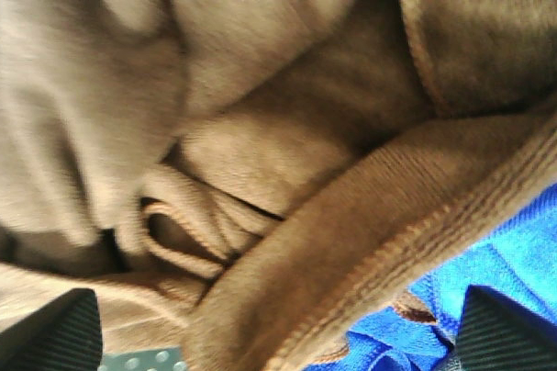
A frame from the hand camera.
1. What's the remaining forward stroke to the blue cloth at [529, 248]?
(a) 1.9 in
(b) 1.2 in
b
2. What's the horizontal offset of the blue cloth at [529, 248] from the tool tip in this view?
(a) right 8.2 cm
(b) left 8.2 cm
a
